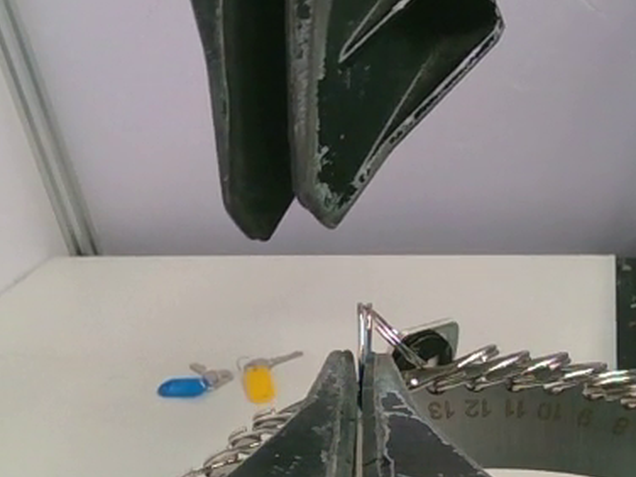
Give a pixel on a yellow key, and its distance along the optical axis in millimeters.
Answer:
(257,378), 629 millimeters

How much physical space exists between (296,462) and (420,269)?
2.293 ft

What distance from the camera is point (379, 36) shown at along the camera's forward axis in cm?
17.9

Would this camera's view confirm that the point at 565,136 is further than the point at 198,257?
No

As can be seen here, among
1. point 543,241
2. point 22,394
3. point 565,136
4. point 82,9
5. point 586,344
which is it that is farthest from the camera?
point 82,9

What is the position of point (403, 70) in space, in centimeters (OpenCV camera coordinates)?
(2.2, -4.2, 18.4)

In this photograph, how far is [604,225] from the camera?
2.556 feet

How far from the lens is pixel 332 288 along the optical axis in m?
0.773

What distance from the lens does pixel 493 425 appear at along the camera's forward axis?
15.3 cm

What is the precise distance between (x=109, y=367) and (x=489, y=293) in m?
0.374

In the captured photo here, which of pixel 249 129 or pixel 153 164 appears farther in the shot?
pixel 153 164

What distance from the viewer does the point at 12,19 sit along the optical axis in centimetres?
90.6

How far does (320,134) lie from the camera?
6.33 inches

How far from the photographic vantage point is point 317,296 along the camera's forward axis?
2.504ft

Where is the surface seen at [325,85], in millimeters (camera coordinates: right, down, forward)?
(2, -33, 163)

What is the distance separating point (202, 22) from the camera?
18.0 cm

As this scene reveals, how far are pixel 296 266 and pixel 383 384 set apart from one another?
71.6cm

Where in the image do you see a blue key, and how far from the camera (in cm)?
(183, 386), 64.4 cm

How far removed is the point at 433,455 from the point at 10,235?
924 millimetres
